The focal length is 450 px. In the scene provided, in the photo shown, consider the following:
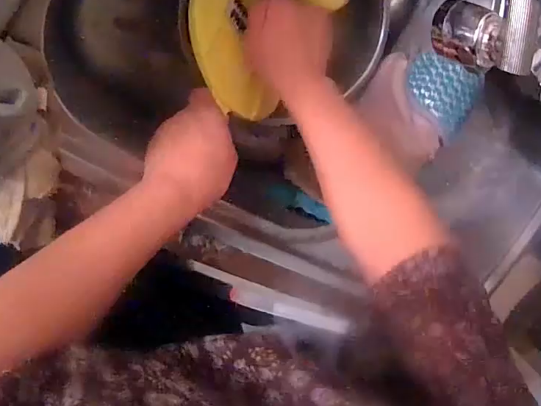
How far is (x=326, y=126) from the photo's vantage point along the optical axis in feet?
1.272

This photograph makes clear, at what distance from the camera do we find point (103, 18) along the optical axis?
414 millimetres

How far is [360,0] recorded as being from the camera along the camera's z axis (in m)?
0.481

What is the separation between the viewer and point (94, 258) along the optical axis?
0.253 metres

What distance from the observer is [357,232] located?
0.358m

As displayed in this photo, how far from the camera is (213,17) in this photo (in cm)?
38.4

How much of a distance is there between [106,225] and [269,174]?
10.45 inches

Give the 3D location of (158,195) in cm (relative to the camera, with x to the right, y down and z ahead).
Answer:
(-7.4, -0.4, 29.5)

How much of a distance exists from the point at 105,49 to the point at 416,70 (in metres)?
0.334

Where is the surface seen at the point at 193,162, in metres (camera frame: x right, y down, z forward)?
(-0.055, -0.029, 0.321)

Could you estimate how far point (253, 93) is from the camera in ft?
1.455

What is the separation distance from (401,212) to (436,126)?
5.93 inches

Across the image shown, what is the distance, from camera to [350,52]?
1.655 ft

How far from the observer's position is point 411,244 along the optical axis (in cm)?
34.4

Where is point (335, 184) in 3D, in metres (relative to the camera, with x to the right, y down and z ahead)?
(0.053, -0.015, 0.371)
